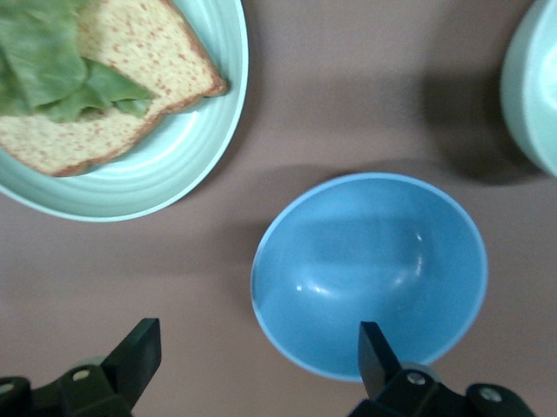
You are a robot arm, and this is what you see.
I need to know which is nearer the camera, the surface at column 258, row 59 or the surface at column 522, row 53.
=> Comparing how far the surface at column 258, row 59 and the surface at column 522, row 53 are from the camera, the nearer is the surface at column 522, row 53.
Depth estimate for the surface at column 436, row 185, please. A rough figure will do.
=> The surface at column 436, row 185 has a depth from the camera of 23 cm.
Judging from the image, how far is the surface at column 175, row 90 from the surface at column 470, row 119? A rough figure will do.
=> The surface at column 175, row 90 and the surface at column 470, row 119 are 19 cm apart.
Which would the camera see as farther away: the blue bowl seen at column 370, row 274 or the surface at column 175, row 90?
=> Comparing the surface at column 175, row 90 and the blue bowl seen at column 370, row 274, the more distant object is the blue bowl seen at column 370, row 274.
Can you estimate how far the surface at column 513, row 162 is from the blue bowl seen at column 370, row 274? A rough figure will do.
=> The blue bowl seen at column 370, row 274 and the surface at column 513, row 162 sit about 12 cm from each other.
